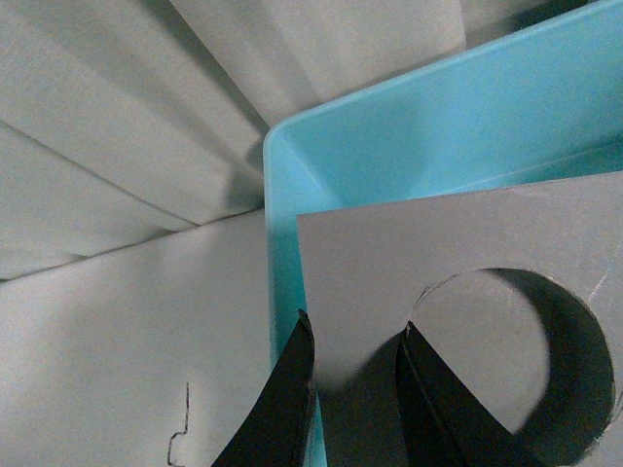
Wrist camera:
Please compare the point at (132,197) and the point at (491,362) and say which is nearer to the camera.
point at (491,362)
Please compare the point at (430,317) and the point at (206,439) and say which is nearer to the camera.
point at (430,317)
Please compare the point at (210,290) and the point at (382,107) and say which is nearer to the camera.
point at (382,107)
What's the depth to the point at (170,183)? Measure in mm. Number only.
276
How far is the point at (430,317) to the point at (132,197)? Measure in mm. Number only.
266
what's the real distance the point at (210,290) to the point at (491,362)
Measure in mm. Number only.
252
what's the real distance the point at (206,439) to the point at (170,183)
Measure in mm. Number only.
179
